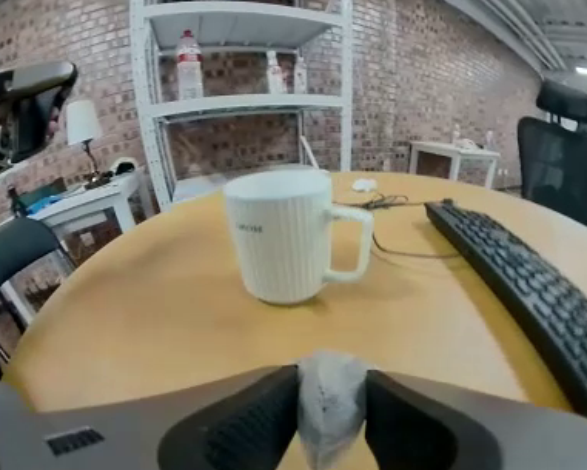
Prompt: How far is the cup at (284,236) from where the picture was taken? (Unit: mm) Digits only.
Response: 174

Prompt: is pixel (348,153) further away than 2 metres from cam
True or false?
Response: false

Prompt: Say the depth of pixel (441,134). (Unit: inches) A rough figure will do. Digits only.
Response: 79

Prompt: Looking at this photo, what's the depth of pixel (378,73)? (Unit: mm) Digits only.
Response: 1593

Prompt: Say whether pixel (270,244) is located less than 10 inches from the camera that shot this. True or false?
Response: true

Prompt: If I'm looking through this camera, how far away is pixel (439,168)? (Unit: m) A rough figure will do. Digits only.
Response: 2.17

